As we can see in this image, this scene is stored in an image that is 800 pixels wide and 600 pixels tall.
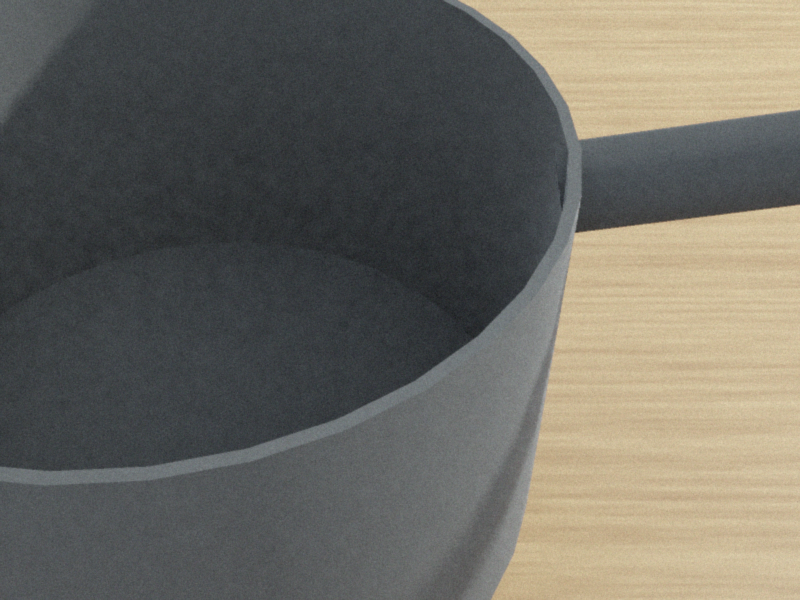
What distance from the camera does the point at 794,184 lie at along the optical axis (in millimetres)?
258

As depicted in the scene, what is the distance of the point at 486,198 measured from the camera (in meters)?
0.337

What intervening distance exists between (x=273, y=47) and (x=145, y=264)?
0.310ft

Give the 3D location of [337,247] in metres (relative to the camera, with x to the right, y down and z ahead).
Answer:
(-0.022, -0.019, 0.403)

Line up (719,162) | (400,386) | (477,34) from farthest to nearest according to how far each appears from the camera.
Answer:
(400,386) → (477,34) → (719,162)

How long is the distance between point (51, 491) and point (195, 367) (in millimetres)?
171

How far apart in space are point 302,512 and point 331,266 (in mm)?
194

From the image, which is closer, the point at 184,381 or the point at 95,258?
the point at 184,381

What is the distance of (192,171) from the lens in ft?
1.278

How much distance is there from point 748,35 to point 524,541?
304 mm

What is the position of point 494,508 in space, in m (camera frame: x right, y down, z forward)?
(0.023, 0.050, 0.272)

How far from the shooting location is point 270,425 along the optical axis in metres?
0.349

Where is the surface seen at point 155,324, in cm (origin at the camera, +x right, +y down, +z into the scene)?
(-8.1, 0.8, 38.0)

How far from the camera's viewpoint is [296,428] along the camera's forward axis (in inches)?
13.70

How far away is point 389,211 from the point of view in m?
0.380

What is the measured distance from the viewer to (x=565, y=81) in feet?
1.630

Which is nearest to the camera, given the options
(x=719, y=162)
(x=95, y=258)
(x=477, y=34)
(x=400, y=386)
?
(x=719, y=162)

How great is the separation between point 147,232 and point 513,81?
15.9 centimetres

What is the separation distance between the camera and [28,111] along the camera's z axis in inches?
13.89

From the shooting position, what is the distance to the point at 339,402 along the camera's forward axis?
356mm

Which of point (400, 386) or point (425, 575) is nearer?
point (425, 575)

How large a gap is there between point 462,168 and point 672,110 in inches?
6.82

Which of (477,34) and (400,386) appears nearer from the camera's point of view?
(477,34)
